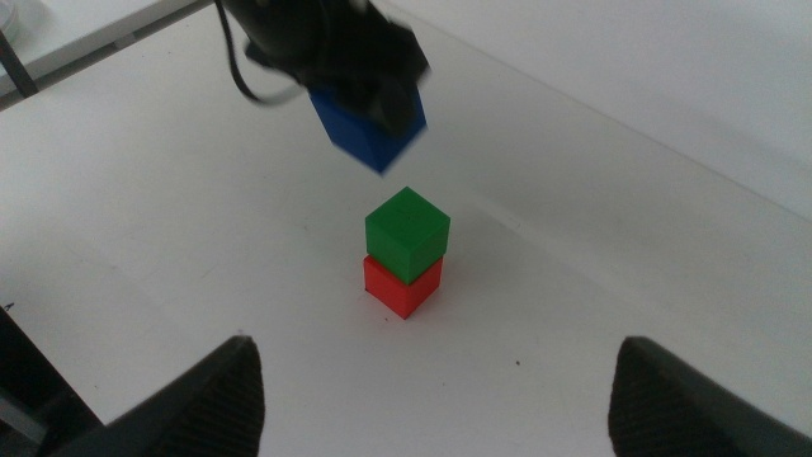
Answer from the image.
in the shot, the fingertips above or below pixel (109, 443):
above
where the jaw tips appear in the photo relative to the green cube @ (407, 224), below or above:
below
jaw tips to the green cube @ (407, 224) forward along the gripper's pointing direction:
12.9in
